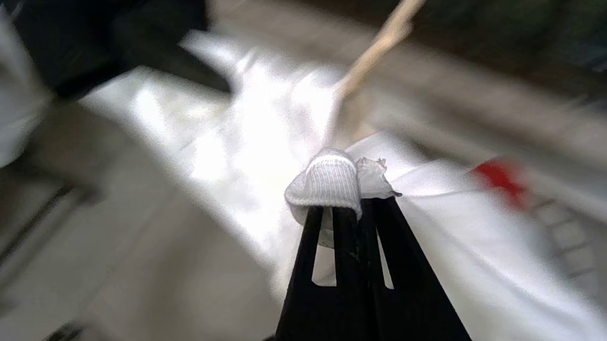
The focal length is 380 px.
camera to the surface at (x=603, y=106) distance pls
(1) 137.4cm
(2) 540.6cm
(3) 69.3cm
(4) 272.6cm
3
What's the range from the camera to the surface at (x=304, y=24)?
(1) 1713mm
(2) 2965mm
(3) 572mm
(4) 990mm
4
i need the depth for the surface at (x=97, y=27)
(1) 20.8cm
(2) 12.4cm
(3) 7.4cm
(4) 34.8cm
1
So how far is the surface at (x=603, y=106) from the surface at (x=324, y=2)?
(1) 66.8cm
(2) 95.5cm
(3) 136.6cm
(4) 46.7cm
1
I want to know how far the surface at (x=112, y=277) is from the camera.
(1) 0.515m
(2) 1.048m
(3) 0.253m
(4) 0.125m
2
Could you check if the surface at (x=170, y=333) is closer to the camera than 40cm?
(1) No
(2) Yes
1
